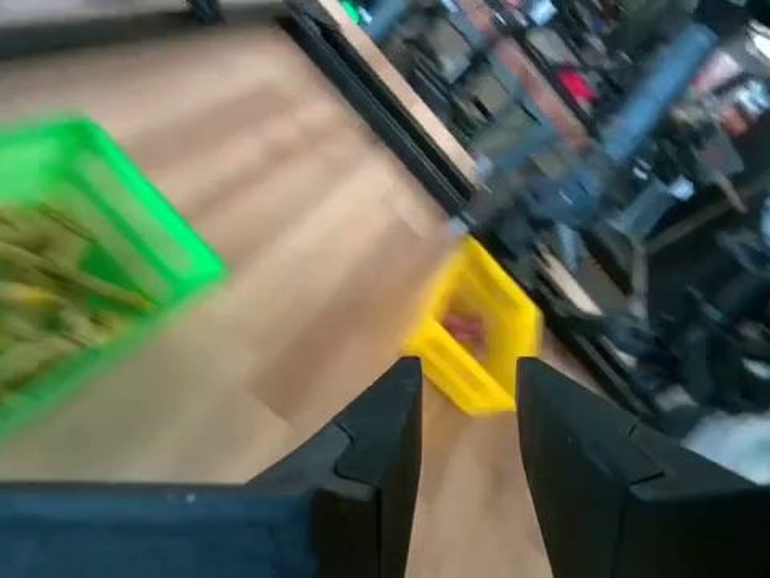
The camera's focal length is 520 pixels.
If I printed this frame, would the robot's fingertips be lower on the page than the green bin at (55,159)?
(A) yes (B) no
A
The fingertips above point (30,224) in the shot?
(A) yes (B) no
B
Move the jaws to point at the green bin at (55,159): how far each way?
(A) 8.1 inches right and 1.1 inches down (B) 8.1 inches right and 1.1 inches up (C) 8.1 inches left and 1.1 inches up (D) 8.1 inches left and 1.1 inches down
C
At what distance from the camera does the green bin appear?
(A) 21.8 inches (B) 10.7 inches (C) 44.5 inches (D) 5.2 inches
B
